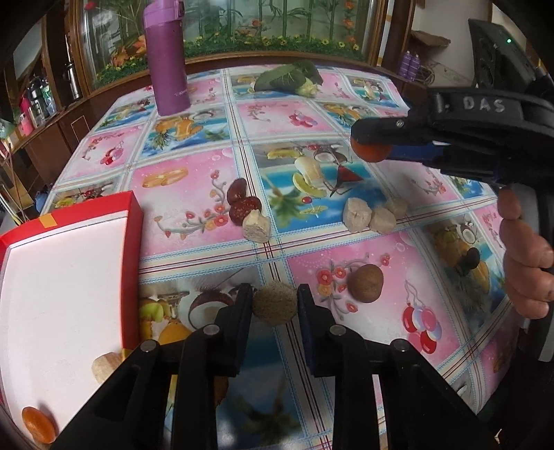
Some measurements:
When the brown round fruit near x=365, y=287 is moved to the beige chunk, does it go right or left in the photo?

left

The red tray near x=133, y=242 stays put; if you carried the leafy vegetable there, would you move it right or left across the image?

left

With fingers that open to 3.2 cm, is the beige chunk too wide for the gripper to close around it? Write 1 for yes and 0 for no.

0

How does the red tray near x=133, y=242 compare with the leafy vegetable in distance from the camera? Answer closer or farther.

closer

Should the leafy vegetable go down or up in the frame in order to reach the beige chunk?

down

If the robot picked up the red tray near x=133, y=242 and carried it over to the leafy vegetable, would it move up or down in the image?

up

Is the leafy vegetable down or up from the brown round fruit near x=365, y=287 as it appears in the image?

up

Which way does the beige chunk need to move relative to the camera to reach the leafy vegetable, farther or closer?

farther

